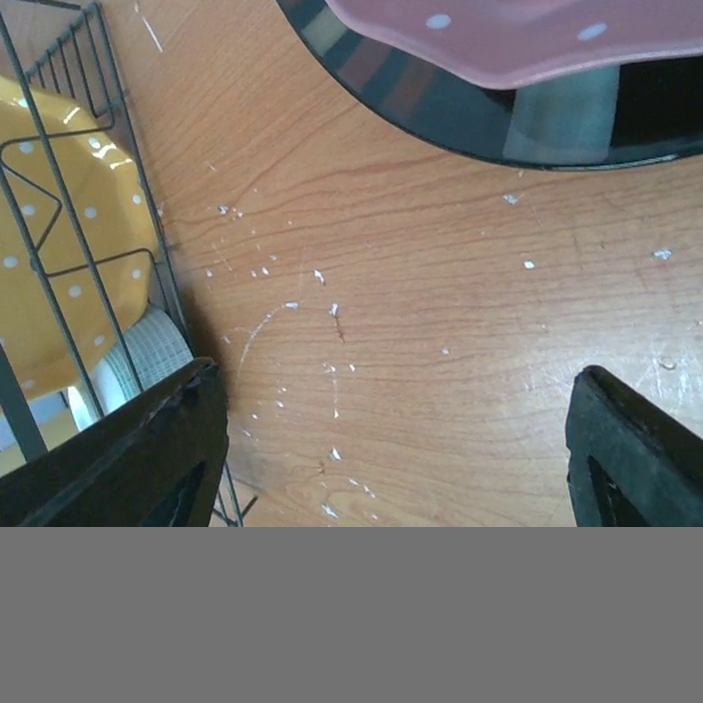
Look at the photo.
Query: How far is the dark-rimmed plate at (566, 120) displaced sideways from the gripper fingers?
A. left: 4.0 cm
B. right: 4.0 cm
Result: B.
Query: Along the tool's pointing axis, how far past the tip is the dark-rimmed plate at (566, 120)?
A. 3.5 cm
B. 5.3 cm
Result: B.
